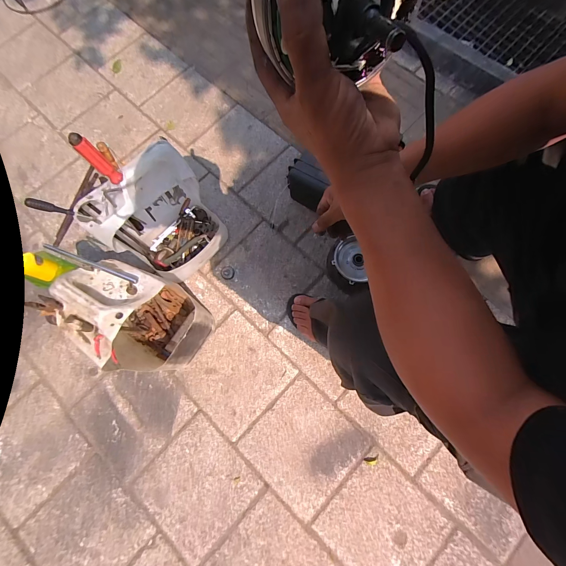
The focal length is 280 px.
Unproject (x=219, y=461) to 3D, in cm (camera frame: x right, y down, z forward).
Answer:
(-15.8, 44.6, 70.7)

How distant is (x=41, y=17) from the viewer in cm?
101.1

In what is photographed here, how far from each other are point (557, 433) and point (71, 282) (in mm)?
640

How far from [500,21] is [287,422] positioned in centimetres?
157.5

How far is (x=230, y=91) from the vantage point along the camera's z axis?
0.964 m

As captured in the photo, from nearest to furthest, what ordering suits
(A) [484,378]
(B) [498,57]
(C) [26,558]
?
(A) [484,378]
(C) [26,558]
(B) [498,57]

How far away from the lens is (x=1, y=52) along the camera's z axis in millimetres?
979

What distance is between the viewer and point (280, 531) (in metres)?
0.672

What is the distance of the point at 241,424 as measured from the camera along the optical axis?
0.727 m

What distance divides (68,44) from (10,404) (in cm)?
117.5

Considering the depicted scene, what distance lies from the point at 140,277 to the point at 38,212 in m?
0.577

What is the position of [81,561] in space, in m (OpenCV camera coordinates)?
(-0.461, 0.638, 0.651)

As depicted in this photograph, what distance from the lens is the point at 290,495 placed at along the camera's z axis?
2.260 feet

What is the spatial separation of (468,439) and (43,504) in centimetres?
94.8

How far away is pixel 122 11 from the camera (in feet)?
3.341

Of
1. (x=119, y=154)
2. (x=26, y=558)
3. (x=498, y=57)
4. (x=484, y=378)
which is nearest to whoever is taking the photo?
(x=484, y=378)

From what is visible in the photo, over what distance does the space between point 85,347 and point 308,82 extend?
1.921 feet

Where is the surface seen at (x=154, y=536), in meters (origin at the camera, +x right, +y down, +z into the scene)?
(-0.302, 0.598, 0.669)

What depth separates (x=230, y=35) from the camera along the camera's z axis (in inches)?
39.45

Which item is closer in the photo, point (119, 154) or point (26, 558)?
point (26, 558)

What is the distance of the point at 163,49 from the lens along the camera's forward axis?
38.96 inches

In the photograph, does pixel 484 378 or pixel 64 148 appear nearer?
pixel 484 378

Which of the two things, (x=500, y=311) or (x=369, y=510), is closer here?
(x=369, y=510)
